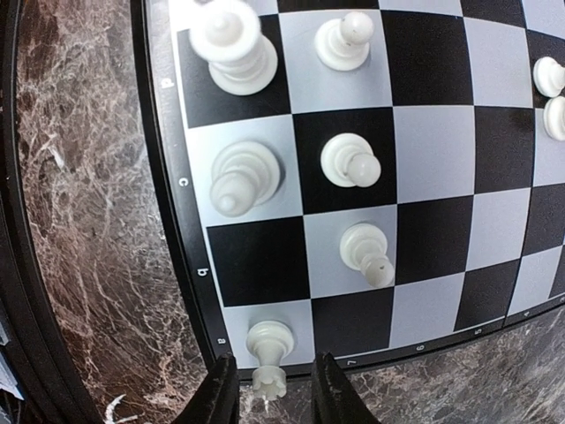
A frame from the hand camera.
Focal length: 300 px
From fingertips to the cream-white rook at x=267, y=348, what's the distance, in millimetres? 7 mm
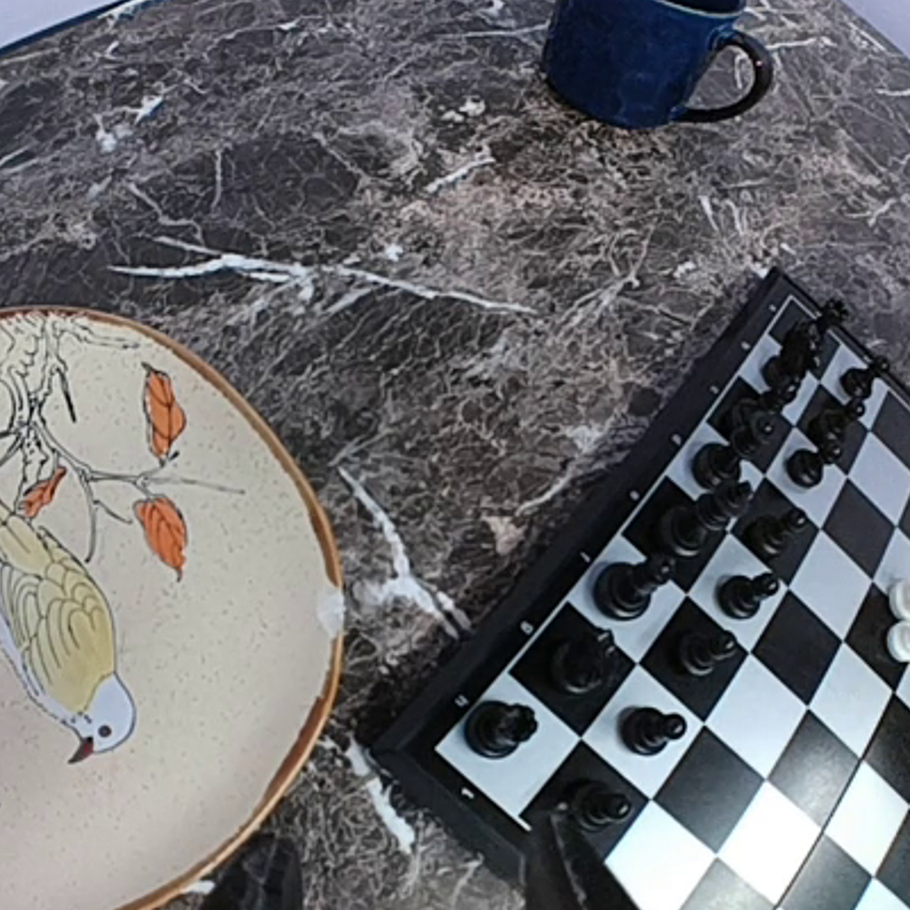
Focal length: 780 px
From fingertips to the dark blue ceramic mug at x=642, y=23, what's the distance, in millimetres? 353 mm
